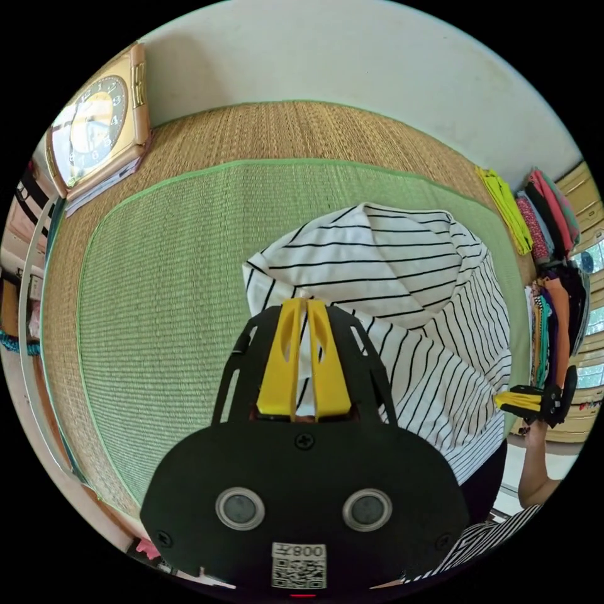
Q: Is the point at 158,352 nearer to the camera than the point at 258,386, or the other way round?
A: Should be the point at 258,386.
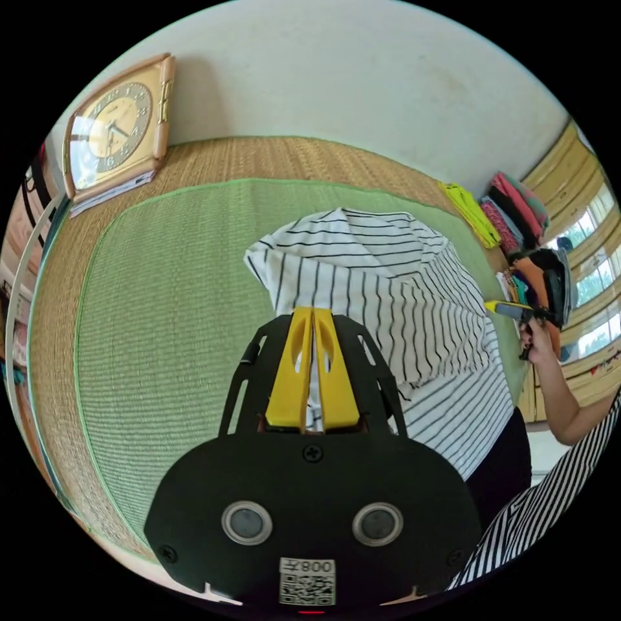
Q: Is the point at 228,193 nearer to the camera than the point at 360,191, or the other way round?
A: Should be the point at 228,193.
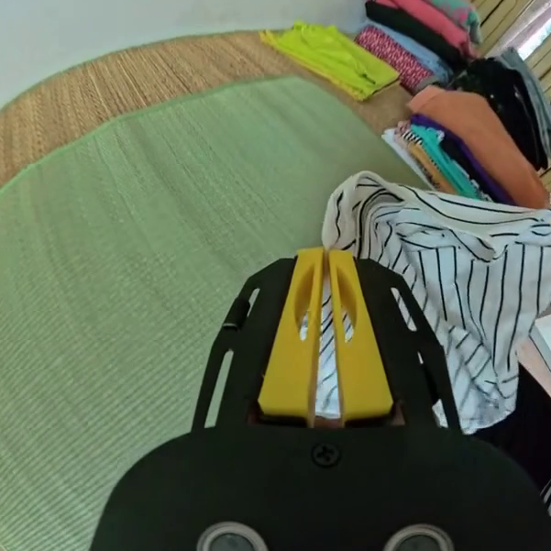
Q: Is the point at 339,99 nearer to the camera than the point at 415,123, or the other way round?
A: Should be the point at 415,123.
